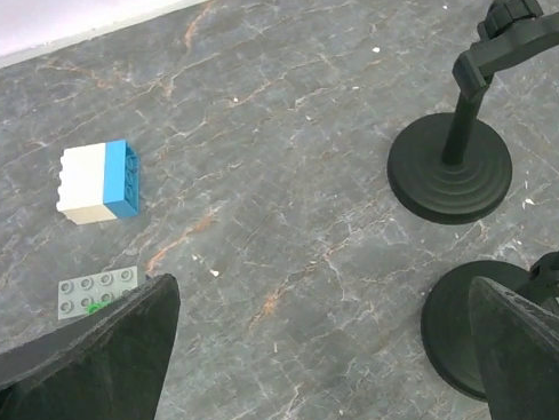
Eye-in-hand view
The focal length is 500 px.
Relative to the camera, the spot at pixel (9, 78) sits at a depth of 23 in.
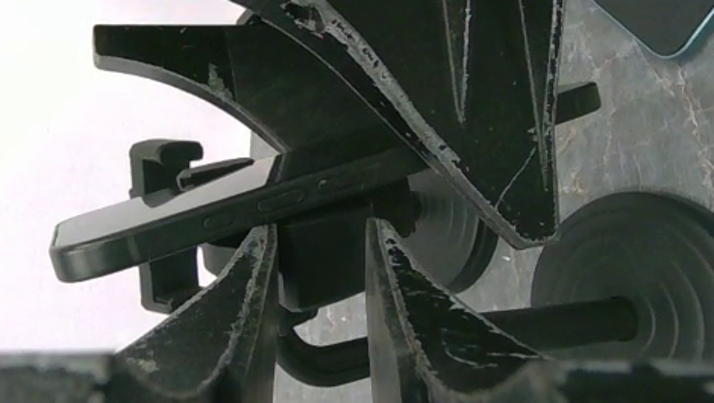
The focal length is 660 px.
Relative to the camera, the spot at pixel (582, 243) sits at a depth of 13 in.
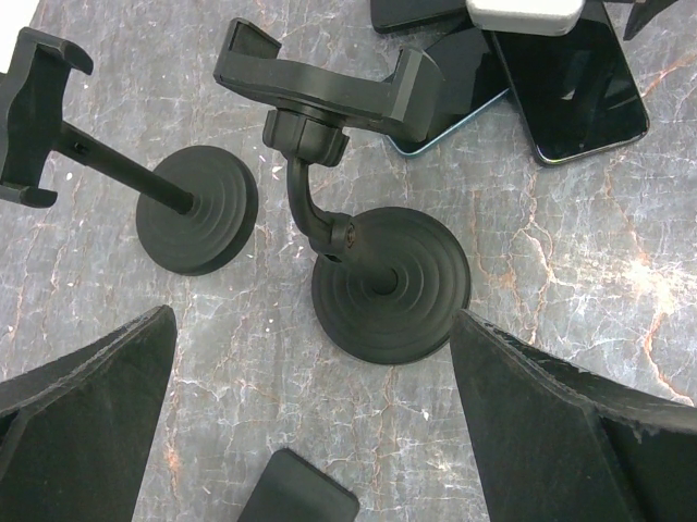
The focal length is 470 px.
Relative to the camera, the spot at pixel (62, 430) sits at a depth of 3 in.
